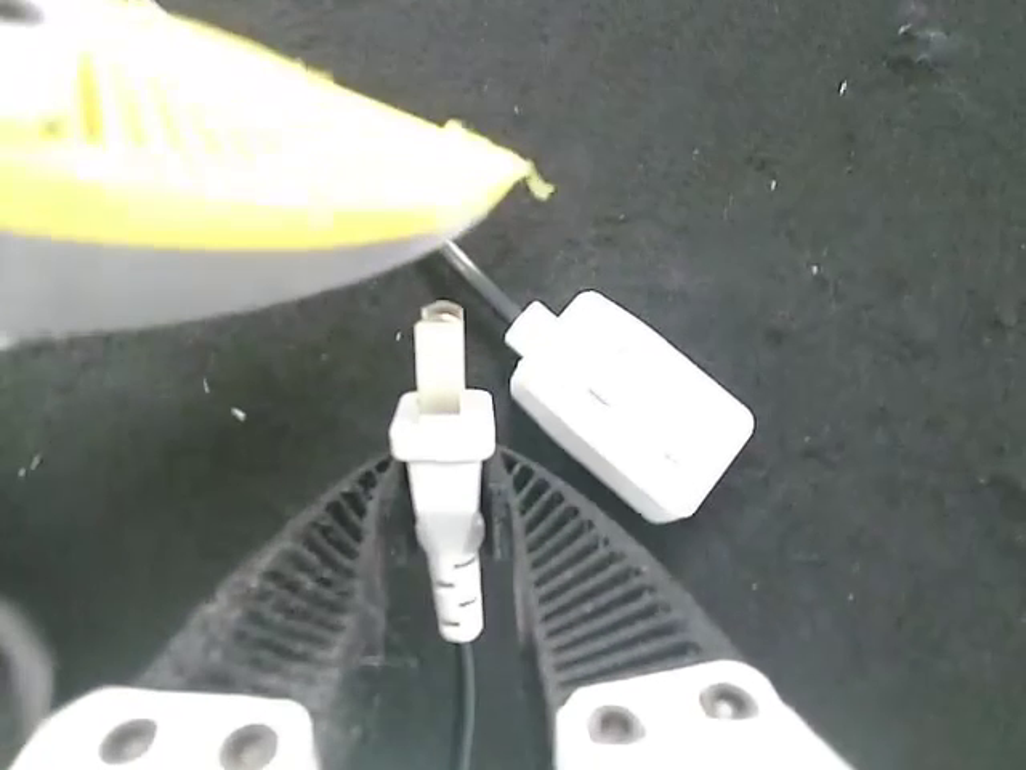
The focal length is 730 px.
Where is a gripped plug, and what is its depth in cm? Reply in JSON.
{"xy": [440, 424], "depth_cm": 11.4}
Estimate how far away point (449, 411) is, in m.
0.115
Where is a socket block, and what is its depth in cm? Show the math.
Pixel: (635, 401)
Edges: (519, 315), (718, 480)
Size in pixels = √((718 − 519)² + (480 − 315)²) = 259 px
True size ≈ 5.7 cm
Depth = focal length × true size / size in pixels = 730 × 5.7 / 259 = 16.1 cm
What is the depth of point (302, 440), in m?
0.165
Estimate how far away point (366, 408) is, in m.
0.169
